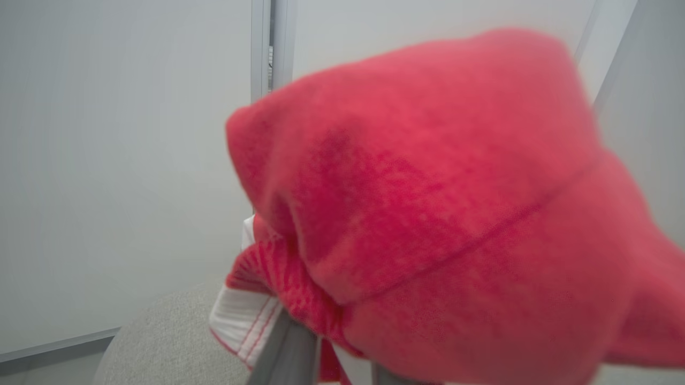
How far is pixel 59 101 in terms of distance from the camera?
0.34 meters

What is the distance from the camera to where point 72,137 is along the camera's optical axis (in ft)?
1.20

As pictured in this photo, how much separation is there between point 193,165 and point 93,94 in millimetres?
168

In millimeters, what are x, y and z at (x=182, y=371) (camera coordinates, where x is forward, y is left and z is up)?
(195, 119, -136)

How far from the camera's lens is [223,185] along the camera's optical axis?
51.5 cm

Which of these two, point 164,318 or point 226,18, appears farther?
point 226,18

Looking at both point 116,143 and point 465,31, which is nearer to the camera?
point 116,143

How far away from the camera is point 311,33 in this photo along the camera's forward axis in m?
0.47

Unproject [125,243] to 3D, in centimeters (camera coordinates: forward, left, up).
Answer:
(46.8, 38.9, -9.2)

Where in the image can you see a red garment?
[428,213]

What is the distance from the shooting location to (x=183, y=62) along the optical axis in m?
0.40

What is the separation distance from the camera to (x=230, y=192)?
20.84 inches

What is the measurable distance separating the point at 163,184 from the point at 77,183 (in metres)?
0.12

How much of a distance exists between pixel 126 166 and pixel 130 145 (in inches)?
1.43

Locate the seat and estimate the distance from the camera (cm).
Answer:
(161, 331), 22.5 cm

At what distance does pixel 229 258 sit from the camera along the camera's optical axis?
0.60 metres

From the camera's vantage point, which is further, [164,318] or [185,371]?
[164,318]

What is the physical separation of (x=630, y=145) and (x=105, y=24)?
1164mm

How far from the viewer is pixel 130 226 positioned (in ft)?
1.51
